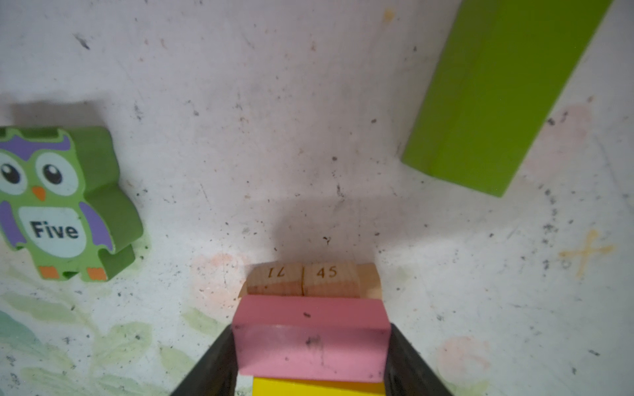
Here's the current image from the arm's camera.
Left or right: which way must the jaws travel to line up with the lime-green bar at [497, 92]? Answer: right
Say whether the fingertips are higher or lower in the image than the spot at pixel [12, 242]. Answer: lower
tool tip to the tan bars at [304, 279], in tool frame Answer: 0.1 inches left, 0.7 inches up, 0.5 inches forward
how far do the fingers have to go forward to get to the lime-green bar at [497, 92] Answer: 0.5 inches
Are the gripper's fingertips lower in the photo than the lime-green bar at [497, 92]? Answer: yes
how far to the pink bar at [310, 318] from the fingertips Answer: 0.6 inches
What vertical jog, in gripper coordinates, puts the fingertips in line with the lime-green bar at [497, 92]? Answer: 3.4 inches up
